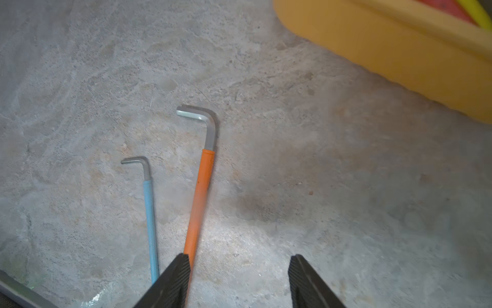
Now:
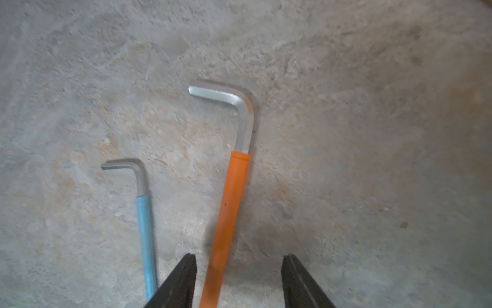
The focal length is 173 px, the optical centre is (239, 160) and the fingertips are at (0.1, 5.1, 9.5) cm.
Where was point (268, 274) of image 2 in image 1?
[228, 230]
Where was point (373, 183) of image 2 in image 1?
[291, 167]
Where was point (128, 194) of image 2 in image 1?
[138, 180]
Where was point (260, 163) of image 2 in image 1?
[222, 157]
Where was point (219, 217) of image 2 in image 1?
[195, 192]
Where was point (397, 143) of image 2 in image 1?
[303, 142]
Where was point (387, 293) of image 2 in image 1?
[304, 238]
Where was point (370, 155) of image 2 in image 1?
[288, 150]
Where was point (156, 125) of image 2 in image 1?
[156, 134]
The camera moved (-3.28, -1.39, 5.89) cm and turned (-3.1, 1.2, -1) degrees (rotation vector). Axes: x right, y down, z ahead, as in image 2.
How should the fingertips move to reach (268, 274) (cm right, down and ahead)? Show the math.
In image 1: (228, 230)
Lens distortion: small
With the camera's turn undone = (228, 230) rotated by (3.1, -1.2, 1) degrees = (223, 219)
Parallax in y = 219 - 274 = -55 px
Pixels from centre = 219 - 160 = 59 px
Depth = (focal length × move down - pixels from centre × move ahead) / parallax = (173 × (-1.39) - 59 × 5.89) / (-55) = (-240.47 - 347.51) / (-55) = -587.98 / (-55) = 10.7 cm
Right of the camera ≈ 1.8 cm
Down from the camera ≈ 6.6 cm
From the fingertips = (right, down, depth) - fingertips = (1.8, 6.6, 10.7) - (0.1, 5.1, 9.5) = (1.7, 1.5, 1.2) cm
Between the fingers? no
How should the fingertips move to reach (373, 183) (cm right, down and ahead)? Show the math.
In image 1: (291, 167)
Lens distortion: small
With the camera's turn undone = (291, 167) rotated by (3.1, -1.2, 1) degrees = (287, 158)
Parallax in x = 287 - 373 = -86 px
Pixels from centre = 287 - 239 = 48 px
Depth = (focal length × move right - pixels from centre × move ahead) / parallax = (173 × (-3.28) - 48 × 5.89) / (-86) = (-567.44 - 282.72) / (-86) = -850.16 / (-86) = 9.9 cm
Right of the camera = (x - centre x) × depth / focal length = (373 - 239) × 9.9 / 173 = 7.7 cm
Down from the camera = (y - centre y) × depth / focal length = (183 - 160) × 9.9 / 173 = 1.3 cm
From the fingertips = (right, down, depth) - fingertips = (7.7, 1.3, 9.9) - (0.1, 5.1, 9.5) = (7.6, -3.8, 0.4) cm
Between the fingers? no
